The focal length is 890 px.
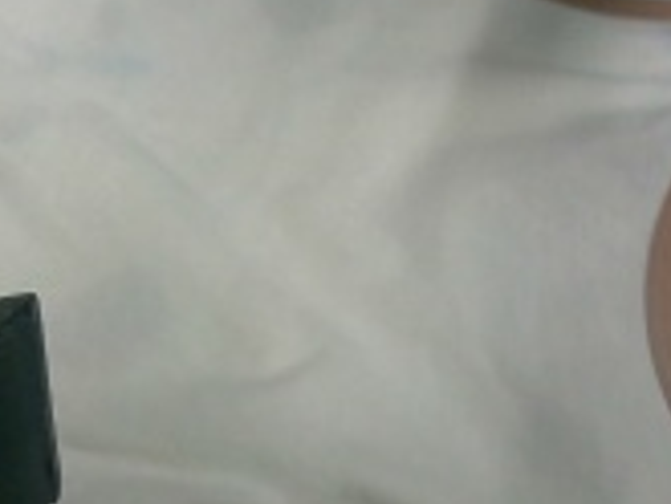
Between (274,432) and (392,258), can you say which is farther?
(392,258)

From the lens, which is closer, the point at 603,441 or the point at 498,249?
the point at 603,441

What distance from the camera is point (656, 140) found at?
22.8cm

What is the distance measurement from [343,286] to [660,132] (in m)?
0.100

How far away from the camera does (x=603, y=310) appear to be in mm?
193

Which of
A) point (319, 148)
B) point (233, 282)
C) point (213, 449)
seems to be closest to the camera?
point (213, 449)

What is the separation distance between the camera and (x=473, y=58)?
24.2 cm

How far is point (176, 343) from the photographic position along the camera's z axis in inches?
7.19

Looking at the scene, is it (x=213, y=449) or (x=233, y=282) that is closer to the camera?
(x=213, y=449)

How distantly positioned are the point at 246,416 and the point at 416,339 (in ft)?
0.130

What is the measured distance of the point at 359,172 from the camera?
21.4 centimetres

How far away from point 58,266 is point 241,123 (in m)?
0.057

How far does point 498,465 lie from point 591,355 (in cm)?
3.5

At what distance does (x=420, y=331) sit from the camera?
0.617ft

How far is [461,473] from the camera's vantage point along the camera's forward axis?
16.7cm

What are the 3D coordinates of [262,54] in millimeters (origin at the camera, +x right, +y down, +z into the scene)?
(-18, -51, 235)

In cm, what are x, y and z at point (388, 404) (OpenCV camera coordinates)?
(1.1, 3.1, 17.6)

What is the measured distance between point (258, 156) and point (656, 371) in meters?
0.104

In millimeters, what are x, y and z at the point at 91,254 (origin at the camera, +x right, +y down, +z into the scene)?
(-52, 1, 194)

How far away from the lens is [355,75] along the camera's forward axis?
23.4 centimetres

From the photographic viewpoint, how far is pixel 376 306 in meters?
0.191

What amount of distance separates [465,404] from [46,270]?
9.2cm

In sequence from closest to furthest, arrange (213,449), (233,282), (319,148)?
1. (213,449)
2. (233,282)
3. (319,148)
